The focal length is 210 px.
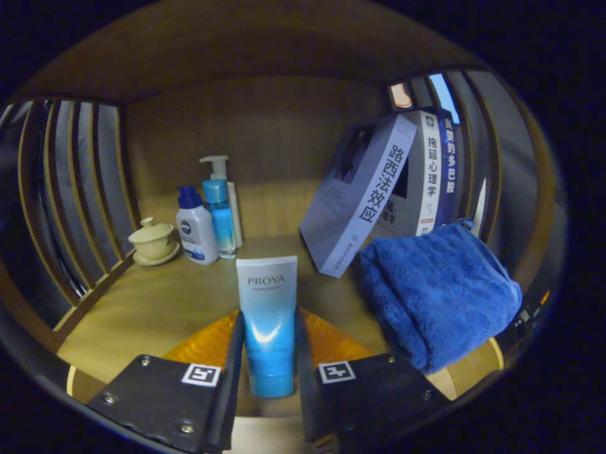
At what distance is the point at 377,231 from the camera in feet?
1.12

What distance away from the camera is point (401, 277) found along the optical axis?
0.16m

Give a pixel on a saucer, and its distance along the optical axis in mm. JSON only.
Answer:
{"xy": [158, 258], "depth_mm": 268}

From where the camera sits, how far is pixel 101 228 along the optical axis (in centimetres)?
20.2

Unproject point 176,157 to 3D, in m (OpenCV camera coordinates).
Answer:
(-0.217, -0.147, 0.296)

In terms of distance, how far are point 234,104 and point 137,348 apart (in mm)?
422

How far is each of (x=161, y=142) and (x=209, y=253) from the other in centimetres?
24.9

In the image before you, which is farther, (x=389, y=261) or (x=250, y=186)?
(x=250, y=186)

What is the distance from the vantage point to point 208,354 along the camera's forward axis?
7.3cm

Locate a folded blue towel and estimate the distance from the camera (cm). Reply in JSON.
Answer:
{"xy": [439, 293], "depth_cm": 13.8}

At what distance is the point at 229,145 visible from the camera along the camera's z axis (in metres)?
0.31

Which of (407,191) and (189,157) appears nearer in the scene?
(407,191)

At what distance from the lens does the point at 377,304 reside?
0.18 meters

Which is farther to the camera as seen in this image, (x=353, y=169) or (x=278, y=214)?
(x=278, y=214)

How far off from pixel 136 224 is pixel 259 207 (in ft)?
0.81

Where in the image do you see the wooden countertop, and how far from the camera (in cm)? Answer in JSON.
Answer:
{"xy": [158, 309], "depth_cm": 18.2}

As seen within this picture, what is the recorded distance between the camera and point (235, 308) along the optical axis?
0.20 meters

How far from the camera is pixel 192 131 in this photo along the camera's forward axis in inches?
11.22

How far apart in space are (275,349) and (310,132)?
36.0 cm

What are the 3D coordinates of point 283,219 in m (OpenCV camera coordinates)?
(-0.037, -0.017, 0.385)
